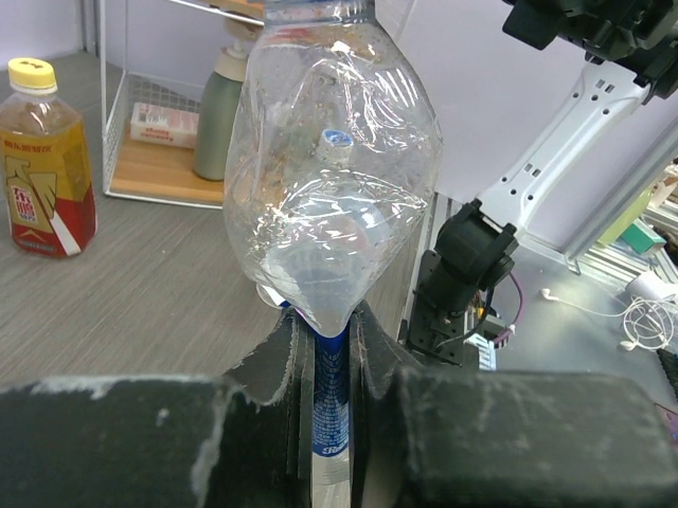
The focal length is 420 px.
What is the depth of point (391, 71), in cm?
9.8
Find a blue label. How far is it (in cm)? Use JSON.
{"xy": [331, 394], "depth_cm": 12.0}
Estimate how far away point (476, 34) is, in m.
0.64
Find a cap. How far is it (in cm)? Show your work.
Location: (32, 74)
Edges: (32, 58), (32, 92)
Apparent size = 92 − 58 = 34 px
Actual size ≈ 2.8 cm
Depth = focal length × actual size ÷ apparent size = 420 × 2.8 ÷ 34 = 34.6 cm
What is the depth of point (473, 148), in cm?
74.3
